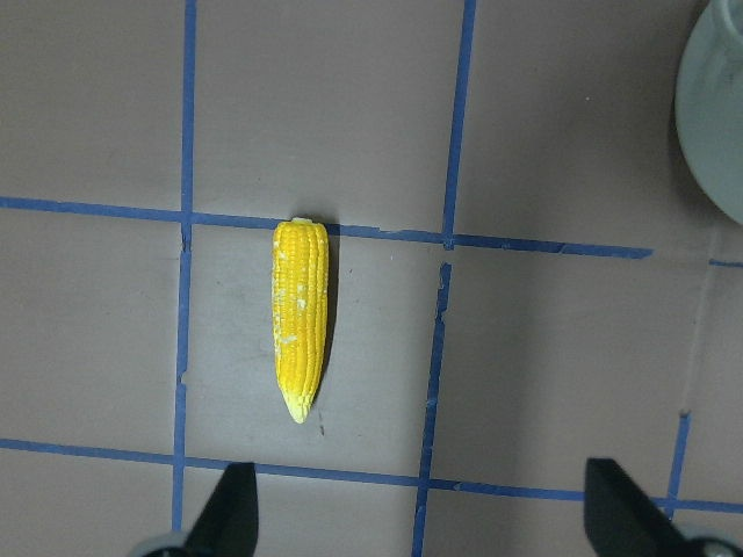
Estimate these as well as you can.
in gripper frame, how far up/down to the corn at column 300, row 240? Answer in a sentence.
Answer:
Shift 5.9 centimeters up.
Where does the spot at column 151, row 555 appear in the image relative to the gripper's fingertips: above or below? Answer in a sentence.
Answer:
In the image, the spot at column 151, row 555 is below the gripper's fingertips.
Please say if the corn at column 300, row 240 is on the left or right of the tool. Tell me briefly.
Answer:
Left, I think.
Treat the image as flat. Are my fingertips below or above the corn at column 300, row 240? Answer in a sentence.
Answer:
The fingertips appear below the corn at column 300, row 240 in the image.
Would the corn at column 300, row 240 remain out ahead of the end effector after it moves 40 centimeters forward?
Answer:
No
